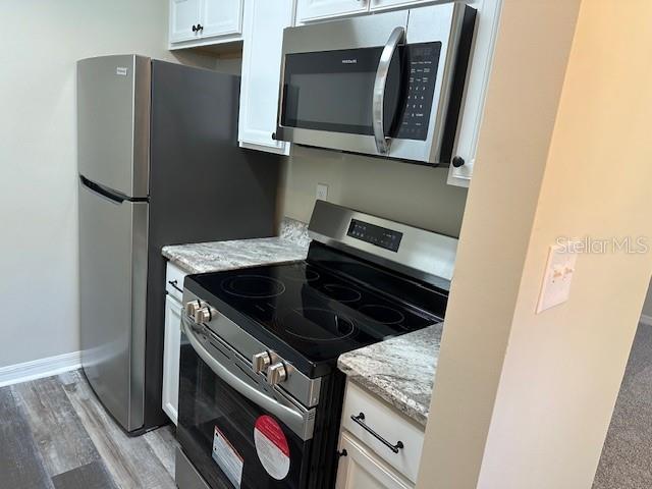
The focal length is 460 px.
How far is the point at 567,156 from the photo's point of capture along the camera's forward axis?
28.7 inches

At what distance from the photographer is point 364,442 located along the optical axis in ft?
3.93

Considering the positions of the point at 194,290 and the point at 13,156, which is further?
the point at 13,156

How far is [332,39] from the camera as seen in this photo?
1492 mm

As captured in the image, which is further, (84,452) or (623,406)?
(623,406)

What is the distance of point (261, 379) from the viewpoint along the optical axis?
1329 mm

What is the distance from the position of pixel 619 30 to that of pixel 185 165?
5.43ft

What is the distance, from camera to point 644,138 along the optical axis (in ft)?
3.22

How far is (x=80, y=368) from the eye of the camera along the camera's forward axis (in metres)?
2.67

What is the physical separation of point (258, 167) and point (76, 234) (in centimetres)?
110

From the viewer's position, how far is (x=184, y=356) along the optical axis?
175 cm

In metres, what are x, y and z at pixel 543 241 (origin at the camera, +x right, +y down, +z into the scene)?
(0.35, 0.00, 0.75)

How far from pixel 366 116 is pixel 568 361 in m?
0.87

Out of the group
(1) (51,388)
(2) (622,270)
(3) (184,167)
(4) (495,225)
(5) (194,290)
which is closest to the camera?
(4) (495,225)

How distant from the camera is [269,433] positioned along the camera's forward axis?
1.33m

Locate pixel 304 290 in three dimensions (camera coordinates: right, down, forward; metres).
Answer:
(-0.08, 0.17, 1.72)

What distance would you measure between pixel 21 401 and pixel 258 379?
1.71 metres

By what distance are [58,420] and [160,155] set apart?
139cm

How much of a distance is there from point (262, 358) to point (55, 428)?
59.3 inches

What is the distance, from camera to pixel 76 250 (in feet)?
8.32

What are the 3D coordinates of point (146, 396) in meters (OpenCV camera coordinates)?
(-0.82, 0.70, 2.12)

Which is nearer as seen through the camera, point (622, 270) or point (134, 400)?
point (622, 270)

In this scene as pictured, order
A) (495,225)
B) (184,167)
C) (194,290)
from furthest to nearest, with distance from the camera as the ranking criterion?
(184,167)
(194,290)
(495,225)
